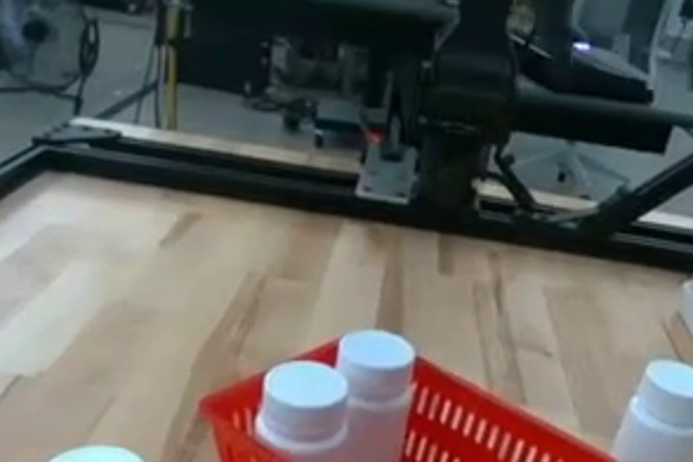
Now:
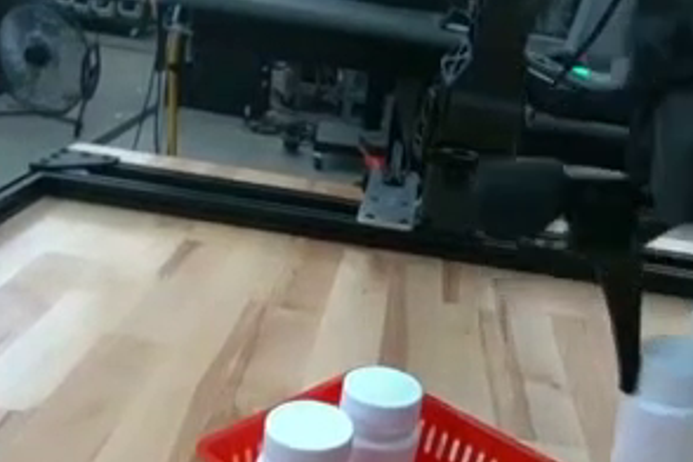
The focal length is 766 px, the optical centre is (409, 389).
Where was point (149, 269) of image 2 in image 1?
[151, 241]
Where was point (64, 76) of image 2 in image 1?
[63, 52]
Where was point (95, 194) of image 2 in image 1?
[97, 168]
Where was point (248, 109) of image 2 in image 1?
[248, 86]
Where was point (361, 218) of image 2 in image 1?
[360, 191]
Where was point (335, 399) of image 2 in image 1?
[332, 360]
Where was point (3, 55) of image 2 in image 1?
[1, 30]
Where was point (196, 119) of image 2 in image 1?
[196, 95]
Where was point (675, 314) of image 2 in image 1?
[666, 287]
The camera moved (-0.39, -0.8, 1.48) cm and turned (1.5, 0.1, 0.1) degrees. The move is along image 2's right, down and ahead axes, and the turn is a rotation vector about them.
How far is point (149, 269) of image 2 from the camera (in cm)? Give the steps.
In image 1: (151, 241)
Lens distortion: small
Without the rotation = (151, 241) rotated by (-1.5, -0.1, -0.1) degrees = (150, 262)
Disparity in y = 262 - 269 = -7 px, too small to triangulate
Estimated depth ≈ 57.8 cm
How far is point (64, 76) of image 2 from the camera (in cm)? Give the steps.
In image 1: (63, 52)
Lens distortion: small
Without the rotation = (63, 52) rotated by (-1.5, -0.1, -0.1) degrees = (65, 76)
Disparity in x = 65 - 64 = 1 px, too small to triangulate
Estimated depth ≈ 379.6 cm
